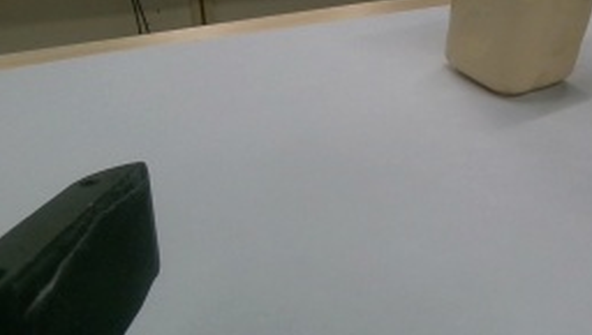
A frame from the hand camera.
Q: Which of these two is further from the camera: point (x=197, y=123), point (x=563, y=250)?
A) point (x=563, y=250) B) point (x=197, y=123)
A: B) point (x=197, y=123)
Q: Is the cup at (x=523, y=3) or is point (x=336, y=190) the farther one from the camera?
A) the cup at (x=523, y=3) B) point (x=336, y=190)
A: A) the cup at (x=523, y=3)
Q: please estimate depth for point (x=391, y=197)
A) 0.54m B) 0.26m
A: B) 0.26m
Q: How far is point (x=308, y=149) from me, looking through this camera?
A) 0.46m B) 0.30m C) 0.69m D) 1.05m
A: B) 0.30m
